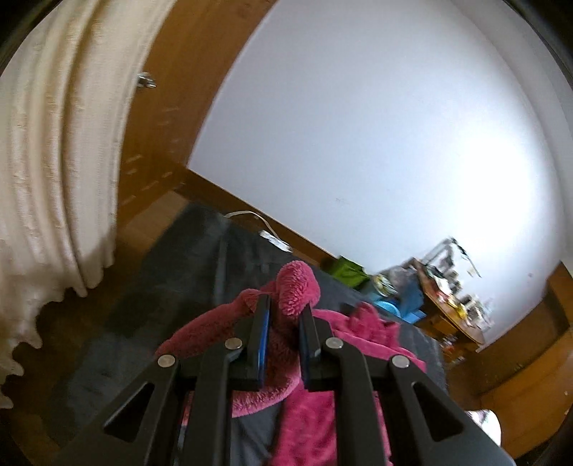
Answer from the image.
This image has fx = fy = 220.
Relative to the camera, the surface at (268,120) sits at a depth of 136 cm.
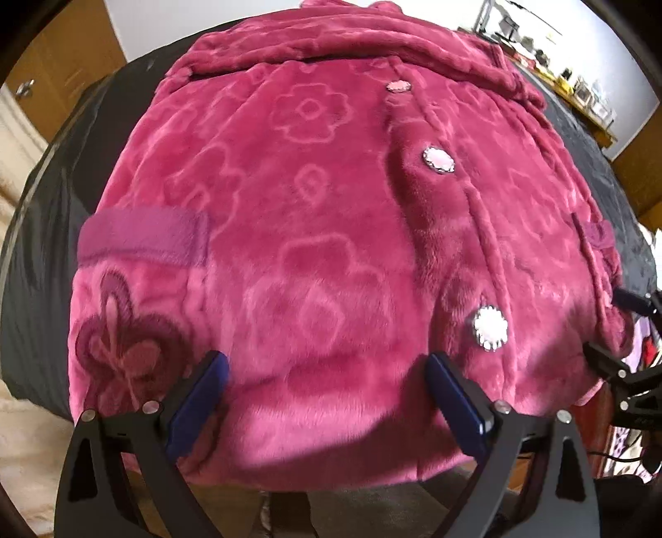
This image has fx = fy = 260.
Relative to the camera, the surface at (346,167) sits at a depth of 15 cm.
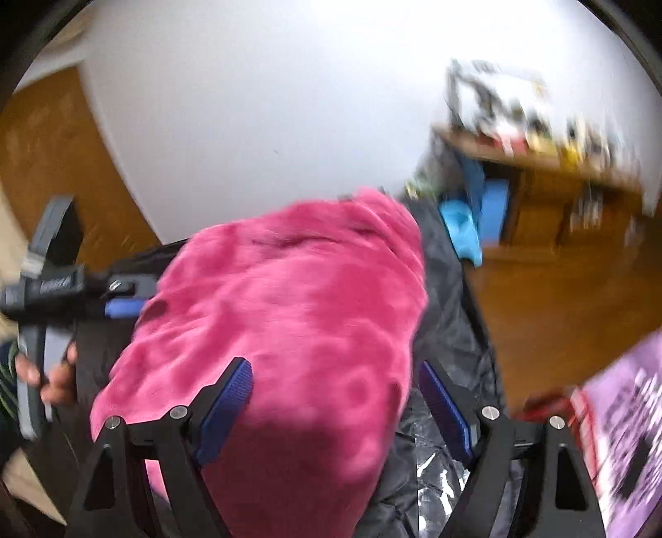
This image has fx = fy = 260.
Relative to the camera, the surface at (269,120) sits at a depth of 109 cm.
